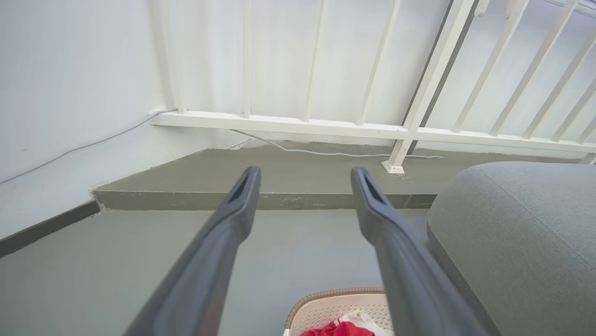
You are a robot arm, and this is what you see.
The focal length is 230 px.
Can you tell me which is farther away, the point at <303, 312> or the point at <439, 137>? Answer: The point at <439, 137>.
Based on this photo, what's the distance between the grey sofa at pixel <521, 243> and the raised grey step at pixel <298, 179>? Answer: Approx. 57.6 cm.
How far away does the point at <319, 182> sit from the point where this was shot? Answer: Approx. 79.4 cm.
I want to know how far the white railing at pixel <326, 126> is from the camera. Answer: Approx. 74.5 cm.
